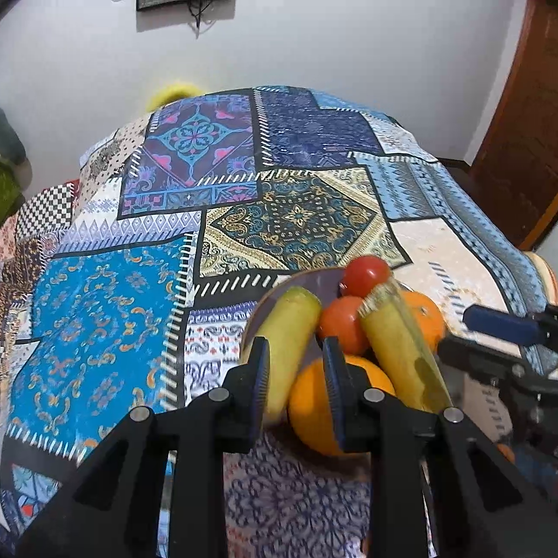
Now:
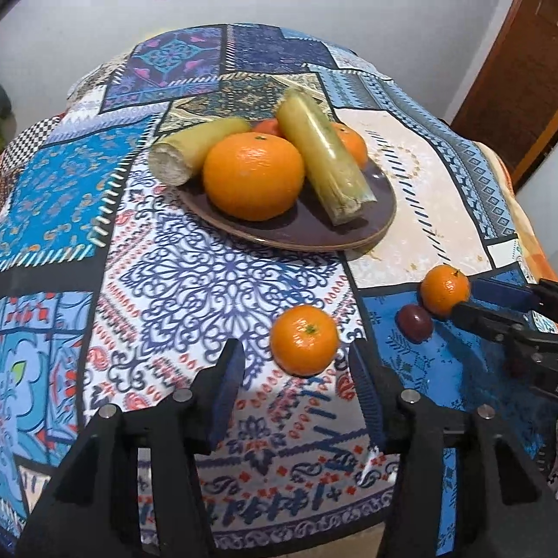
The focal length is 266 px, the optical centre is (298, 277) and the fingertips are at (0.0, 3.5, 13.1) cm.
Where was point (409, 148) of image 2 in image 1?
[475, 289]
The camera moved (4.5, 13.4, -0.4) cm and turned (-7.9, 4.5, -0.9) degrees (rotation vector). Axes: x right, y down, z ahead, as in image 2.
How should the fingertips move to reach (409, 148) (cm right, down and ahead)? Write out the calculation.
Same point in image 1: (475, 289)
Lens distortion: too large to triangulate
Depth by eye ≈ 26.8 cm
Right of the camera ≈ 13.2 cm
Down from the camera ≈ -15.4 cm
Offset = (right, down, depth) - fingertips = (13.2, -15.4, 26.8) - (0.0, 3.5, 13.1) = (13.2, -18.9, 13.7) cm
If I closed now, would that point be between the fingertips? no
